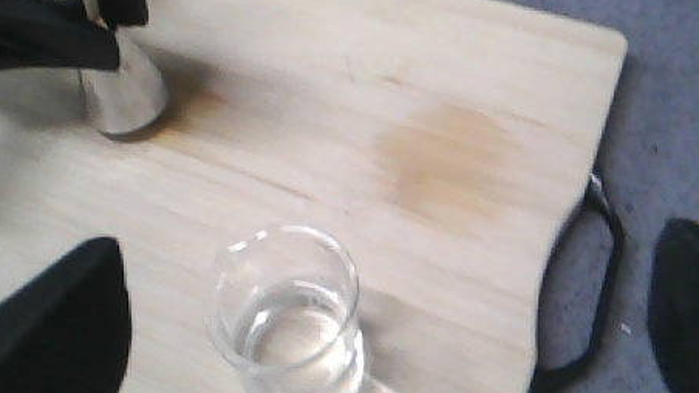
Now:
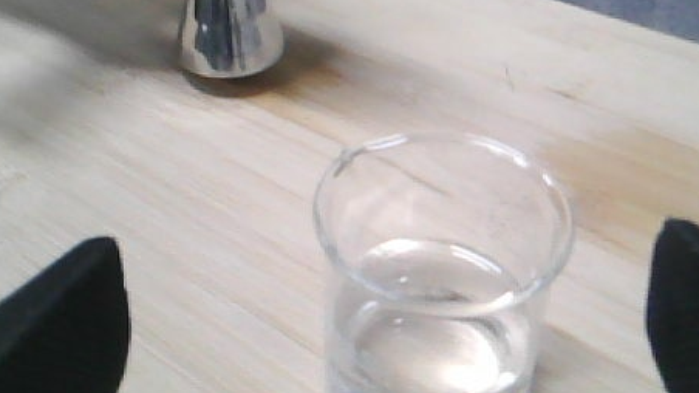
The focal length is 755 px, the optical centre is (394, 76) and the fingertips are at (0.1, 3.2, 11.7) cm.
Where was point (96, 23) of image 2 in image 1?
[12, 85]
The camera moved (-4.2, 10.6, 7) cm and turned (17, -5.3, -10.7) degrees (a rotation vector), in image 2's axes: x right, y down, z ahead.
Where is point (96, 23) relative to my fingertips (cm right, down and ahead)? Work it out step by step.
In image 1: (12, 85)
Lens distortion: small
Corrected for the turn = (12, 85) rotated by (-17, 5.3, 10.7) degrees = (69, 244)
Disparity in y = 244 - 23 = 221 px
Pixels from centre = 244 - 76 = 168 px
Depth = (focal length × move down - pixels from centre × move ahead) / disparity = (755 × 10.6 - 168 × 7) / 221 = (8003 - 1176) / 221 = 6827 / 221 = 30.9 cm
Right of the camera = (x - centre x) × depth / focal length = (96 - 394) × 30.9 / 755 = -12.2 cm
Down from the camera = (y - centre y) × depth / focal length = (23 - 76) × 30.9 / 755 = -2.2 cm
Offset = (right, down, depth) - fingertips = (-12.2, -2.2, 30.9) - (0.1, 3.2, 11.7) = (-12.3, -5.4, 19.2) cm
Between the fingers? no
